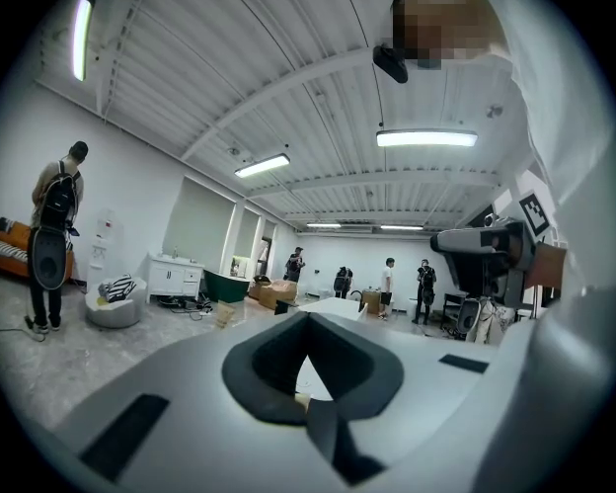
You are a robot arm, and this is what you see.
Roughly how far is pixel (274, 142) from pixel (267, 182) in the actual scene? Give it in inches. Looks like 51.6 inches.
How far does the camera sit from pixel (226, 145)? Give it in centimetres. Maybe 208.6 centimetres.
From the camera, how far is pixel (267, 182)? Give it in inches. I'd estimate 127.6 inches.
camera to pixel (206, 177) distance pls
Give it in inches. About 112.4 inches.
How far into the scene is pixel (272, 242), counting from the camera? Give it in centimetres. Around 502.6 centimetres.
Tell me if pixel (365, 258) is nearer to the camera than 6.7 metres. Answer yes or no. Yes.
